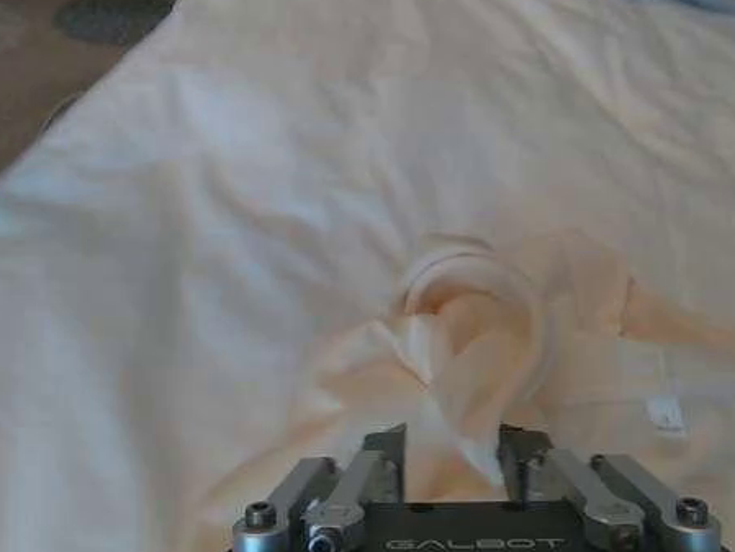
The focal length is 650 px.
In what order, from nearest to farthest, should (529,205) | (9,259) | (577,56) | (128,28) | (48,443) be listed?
(48,443) < (9,259) < (529,205) < (577,56) < (128,28)

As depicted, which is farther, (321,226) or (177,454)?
(321,226)

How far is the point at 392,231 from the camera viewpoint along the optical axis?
0.404 meters

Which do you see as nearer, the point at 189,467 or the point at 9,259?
the point at 189,467

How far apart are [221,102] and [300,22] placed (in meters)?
0.149

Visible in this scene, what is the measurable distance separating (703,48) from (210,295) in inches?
23.07

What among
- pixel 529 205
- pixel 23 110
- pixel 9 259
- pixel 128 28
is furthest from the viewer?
pixel 128 28

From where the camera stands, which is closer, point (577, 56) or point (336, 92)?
point (336, 92)

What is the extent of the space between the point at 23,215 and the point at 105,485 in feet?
0.649

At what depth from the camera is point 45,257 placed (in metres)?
0.361

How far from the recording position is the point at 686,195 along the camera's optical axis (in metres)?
0.448

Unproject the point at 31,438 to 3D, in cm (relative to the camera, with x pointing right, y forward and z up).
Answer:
(-13.8, 27.5, -6.7)

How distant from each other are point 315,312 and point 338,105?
0.647ft

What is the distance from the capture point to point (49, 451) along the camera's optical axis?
271 millimetres

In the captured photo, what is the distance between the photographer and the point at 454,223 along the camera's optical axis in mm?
413

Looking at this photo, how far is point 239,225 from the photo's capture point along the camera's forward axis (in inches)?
15.70

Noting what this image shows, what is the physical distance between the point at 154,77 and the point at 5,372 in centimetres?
27.5

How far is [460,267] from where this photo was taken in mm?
279

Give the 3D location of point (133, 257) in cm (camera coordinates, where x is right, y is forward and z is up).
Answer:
(-12.9, 37.0, 1.0)

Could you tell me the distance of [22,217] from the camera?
392mm

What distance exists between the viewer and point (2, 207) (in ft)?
1.313

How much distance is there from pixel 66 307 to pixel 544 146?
32.8 cm

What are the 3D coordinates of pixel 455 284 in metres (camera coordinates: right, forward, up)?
(0.039, 0.281, -0.004)
